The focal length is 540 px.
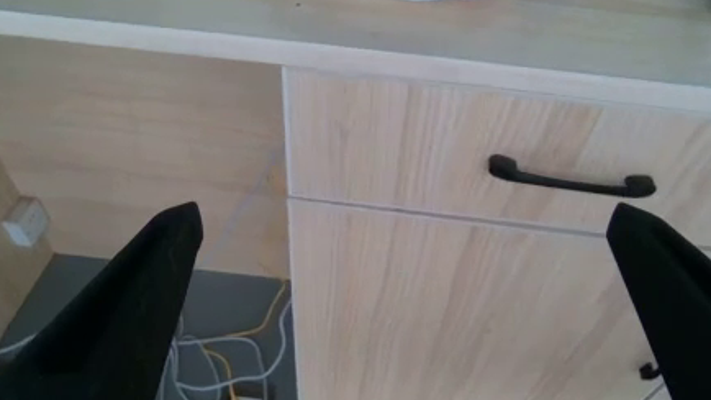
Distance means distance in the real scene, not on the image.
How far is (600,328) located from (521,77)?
0.340 metres

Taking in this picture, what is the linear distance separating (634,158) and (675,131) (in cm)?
3.4

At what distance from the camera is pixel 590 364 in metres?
0.634

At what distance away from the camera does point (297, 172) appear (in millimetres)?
469

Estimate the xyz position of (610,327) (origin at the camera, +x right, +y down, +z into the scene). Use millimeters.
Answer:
(279, 139, 576)

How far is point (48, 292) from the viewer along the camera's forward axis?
1.335 metres

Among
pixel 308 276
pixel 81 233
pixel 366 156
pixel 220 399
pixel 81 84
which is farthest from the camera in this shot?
pixel 81 233

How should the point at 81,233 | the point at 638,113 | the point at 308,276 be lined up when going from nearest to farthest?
the point at 638,113, the point at 308,276, the point at 81,233

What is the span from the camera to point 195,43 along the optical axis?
390mm

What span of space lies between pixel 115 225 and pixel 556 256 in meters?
1.107

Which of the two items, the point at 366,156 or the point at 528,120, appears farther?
the point at 366,156

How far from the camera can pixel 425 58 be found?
0.378 m

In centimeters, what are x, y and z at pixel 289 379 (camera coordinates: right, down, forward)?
(-15.1, 40.9, 121.0)

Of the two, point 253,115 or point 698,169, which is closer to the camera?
point 698,169

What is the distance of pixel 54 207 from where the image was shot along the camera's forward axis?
1.277m

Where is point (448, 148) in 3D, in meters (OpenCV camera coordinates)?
(0.074, -0.040, 0.433)

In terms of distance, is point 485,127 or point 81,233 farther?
point 81,233

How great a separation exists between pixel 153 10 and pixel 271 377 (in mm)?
972

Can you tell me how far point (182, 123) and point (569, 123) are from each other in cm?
83.8

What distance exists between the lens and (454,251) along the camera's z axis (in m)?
0.518

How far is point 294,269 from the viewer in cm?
56.5

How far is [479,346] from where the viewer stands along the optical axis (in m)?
0.630

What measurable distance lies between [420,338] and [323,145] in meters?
0.299
